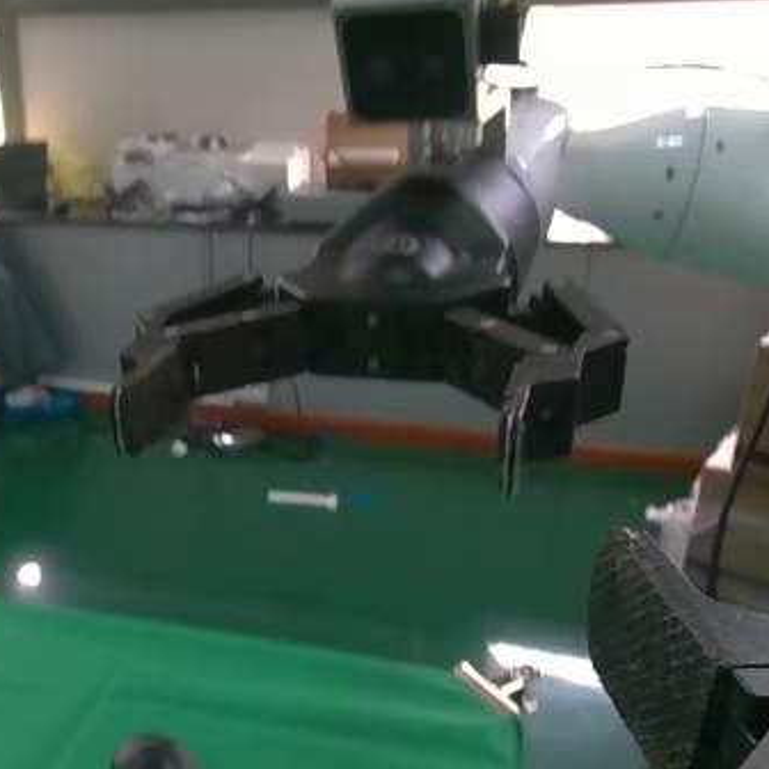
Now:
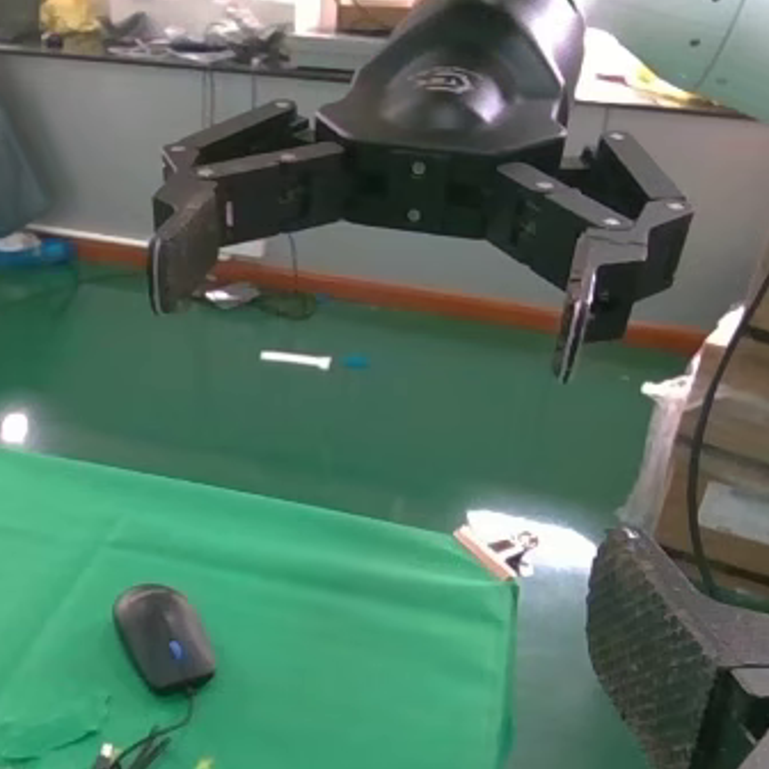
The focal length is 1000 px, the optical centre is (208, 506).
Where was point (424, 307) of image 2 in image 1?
[428, 443]
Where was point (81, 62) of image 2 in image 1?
[85, 228]
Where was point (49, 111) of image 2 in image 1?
[55, 272]
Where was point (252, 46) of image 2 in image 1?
[247, 206]
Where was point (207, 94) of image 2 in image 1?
[205, 252]
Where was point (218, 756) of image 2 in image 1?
out of view
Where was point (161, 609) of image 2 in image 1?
[160, 759]
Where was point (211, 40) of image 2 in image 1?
[209, 201]
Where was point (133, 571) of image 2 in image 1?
[133, 721]
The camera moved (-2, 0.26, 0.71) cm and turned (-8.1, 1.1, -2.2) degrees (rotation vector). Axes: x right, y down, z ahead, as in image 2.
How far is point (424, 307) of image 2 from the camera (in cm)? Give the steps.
Match in image 1: (428, 443)
Lens distortion: small
Corrected for the turn = (428, 443) rotated by (8.1, -1.1, 2.2) degrees = (417, 308)
Parallax in x = 417 - 424 = -7 px, too small to triangulate
Estimated depth ≈ 303.7 cm
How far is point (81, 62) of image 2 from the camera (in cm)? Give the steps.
Match in image 1: (85, 228)
Lens distortion: small
Corrected for the turn = (85, 228) rotated by (8.1, -1.1, 2.2) degrees = (73, 62)
Parallax in x = 73 - 81 = -8 px, too small to triangulate
Estimated depth ≈ 305.6 cm
